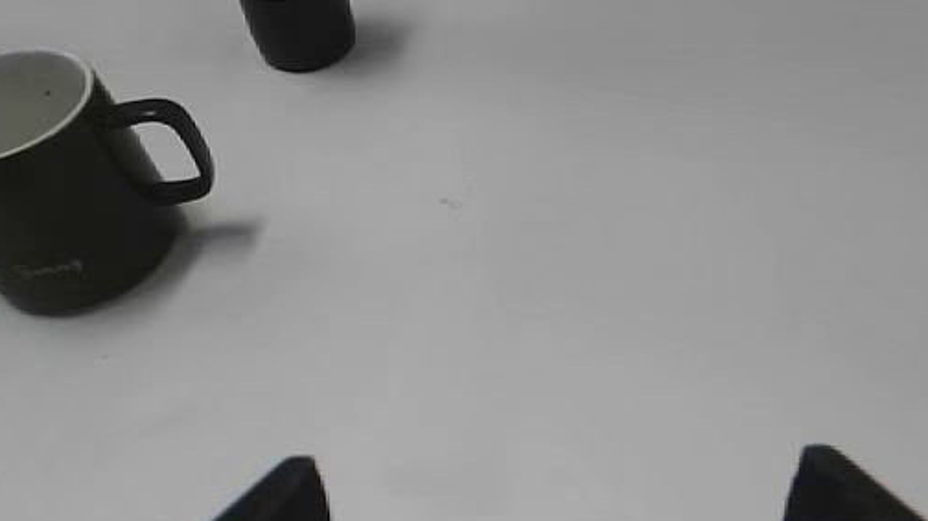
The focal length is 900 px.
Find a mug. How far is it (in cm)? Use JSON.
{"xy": [76, 210], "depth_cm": 38.6}
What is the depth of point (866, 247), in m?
0.426
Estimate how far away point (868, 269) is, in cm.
41.7
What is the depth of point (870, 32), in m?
0.531
